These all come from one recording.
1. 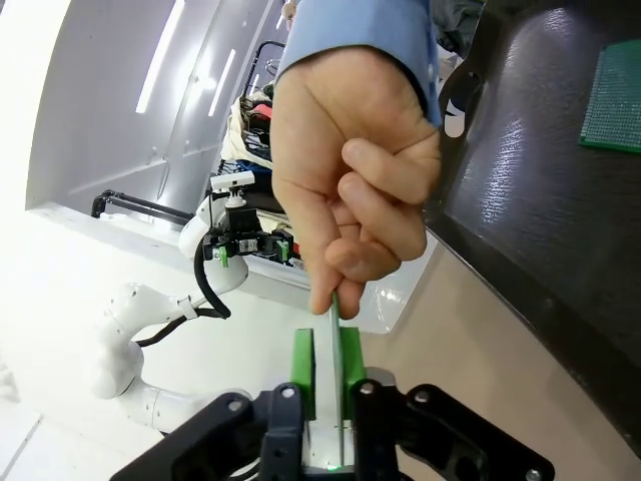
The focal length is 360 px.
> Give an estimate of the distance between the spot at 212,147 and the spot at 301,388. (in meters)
6.13m
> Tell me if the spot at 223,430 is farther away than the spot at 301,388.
nope
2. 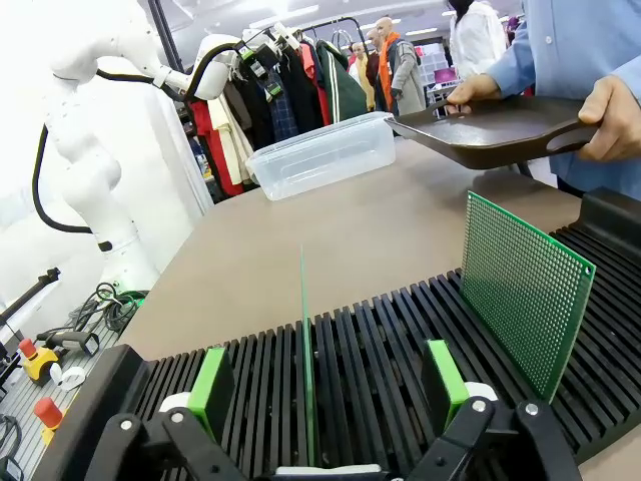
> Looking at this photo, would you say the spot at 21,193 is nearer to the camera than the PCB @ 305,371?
nope
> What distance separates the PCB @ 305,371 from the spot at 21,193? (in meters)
2.37m
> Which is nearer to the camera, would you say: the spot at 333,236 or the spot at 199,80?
the spot at 333,236
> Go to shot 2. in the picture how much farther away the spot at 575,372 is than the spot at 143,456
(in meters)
0.06m
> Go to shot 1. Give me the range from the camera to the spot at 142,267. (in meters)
1.74m
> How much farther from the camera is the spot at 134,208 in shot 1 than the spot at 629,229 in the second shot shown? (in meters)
1.83m
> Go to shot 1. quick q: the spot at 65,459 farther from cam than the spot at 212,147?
nope
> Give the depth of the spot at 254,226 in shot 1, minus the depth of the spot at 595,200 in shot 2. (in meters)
0.39m
